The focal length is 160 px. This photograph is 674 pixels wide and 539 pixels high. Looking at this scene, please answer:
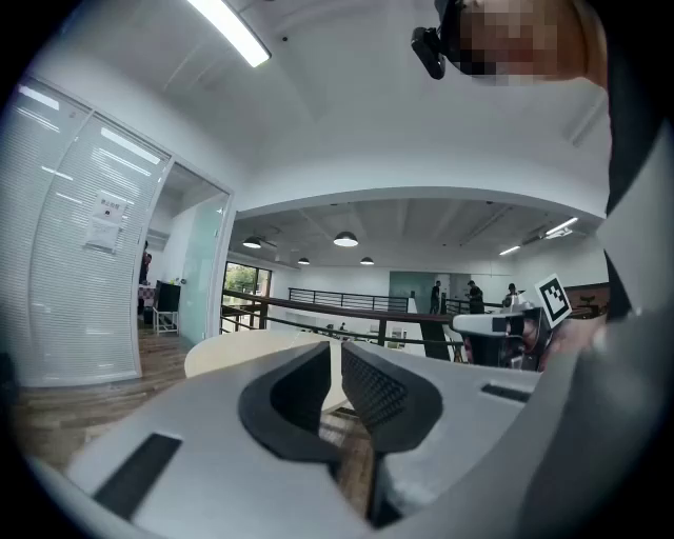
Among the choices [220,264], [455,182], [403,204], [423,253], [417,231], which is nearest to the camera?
[455,182]

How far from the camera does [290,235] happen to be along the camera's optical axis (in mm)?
6201

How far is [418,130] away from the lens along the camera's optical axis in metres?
1.382

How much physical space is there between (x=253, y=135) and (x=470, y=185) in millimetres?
3038

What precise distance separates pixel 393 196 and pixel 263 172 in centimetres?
187.3

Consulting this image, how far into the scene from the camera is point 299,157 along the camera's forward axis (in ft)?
6.097

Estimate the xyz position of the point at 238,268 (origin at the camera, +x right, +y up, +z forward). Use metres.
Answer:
(-3.927, -0.061, 5.842)

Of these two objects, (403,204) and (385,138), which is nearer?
(385,138)

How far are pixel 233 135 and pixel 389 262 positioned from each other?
6710 mm

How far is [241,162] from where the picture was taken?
1908 mm

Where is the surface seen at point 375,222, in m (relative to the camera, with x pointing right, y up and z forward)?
(1.393, 1.583, 5.390)

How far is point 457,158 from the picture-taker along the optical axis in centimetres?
121.4

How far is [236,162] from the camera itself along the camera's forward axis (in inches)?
71.96

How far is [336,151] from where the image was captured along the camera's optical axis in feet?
5.518

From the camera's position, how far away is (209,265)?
177.8cm

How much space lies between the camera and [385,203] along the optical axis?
13.539 ft

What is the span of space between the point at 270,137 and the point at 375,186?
211.1cm

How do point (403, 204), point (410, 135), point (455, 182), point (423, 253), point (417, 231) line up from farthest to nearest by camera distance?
point (423, 253) > point (417, 231) > point (403, 204) > point (410, 135) > point (455, 182)

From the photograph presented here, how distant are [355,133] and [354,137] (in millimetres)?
83

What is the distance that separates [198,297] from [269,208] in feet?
5.163

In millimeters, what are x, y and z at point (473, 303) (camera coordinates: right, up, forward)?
(4757, -1258, 4424)

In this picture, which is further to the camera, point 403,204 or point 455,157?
point 403,204

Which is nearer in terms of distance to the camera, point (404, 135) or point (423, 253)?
point (404, 135)
